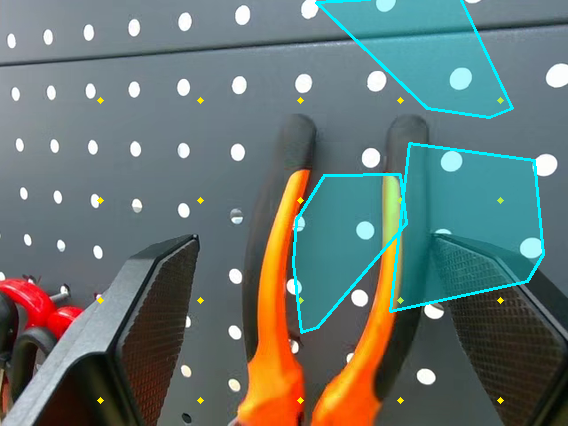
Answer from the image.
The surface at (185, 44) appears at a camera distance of 13.2 centimetres.
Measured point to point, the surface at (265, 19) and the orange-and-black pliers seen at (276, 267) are 8.4 centimetres apart.
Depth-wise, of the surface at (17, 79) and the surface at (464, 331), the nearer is the surface at (464, 331).
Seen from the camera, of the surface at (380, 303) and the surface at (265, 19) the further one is the surface at (265, 19).
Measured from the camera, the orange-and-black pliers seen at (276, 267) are 9.9 centimetres away.
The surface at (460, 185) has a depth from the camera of 10.6 centimetres.
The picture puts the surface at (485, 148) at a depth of 10.2 centimetres.
